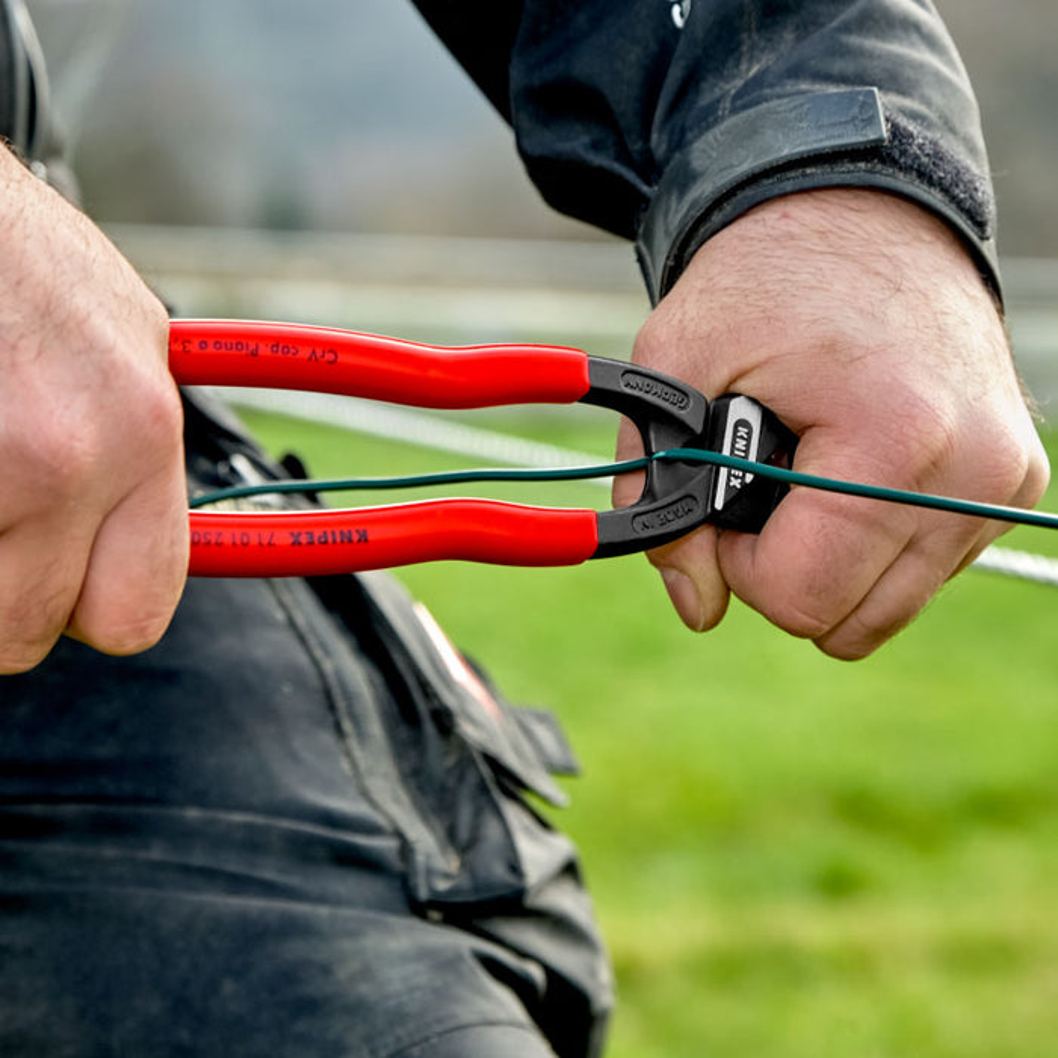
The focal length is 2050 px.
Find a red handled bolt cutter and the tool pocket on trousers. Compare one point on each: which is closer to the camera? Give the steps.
Red handled bolt cutter: at (473, 387), depth ≈ 56.6 cm
Tool pocket on trousers: at (460, 756), depth ≈ 70.6 cm
Compare the depths: 56.6 < 70.6
Closer to the camera: red handled bolt cutter
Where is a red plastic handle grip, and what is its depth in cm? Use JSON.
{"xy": [372, 365], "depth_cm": 54.7}
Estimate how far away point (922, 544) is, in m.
0.586
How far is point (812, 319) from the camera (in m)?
0.572
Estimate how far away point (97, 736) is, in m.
0.658
